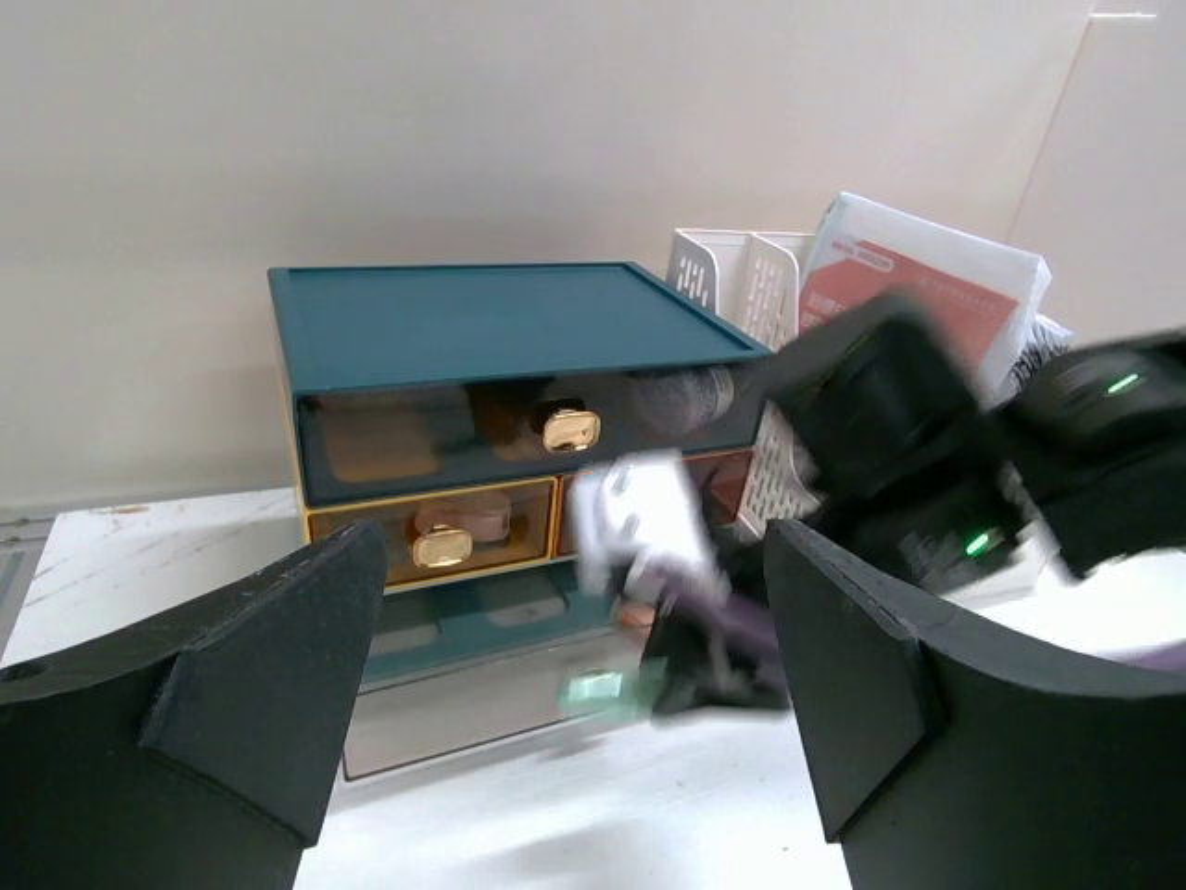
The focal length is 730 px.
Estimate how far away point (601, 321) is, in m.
0.542
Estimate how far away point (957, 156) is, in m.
0.845
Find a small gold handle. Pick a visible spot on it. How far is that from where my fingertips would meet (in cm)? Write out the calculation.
Where the fingertips would meet: at (569, 534), depth ≈ 14.9 cm
Small gold handle: at (447, 546), depth ≈ 46.7 cm
Ahead = object depth − fingertip depth = 46.7 − 14.9 = 31.8 cm
Right of the fingertips ≈ -9.1 cm
Down from the fingertips ≈ 4.2 cm
Distance = √(ahead² + right² + down²) = √(31.8² + (-9.1)² + 4.2²) = 33.3 cm
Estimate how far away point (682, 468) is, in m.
0.538
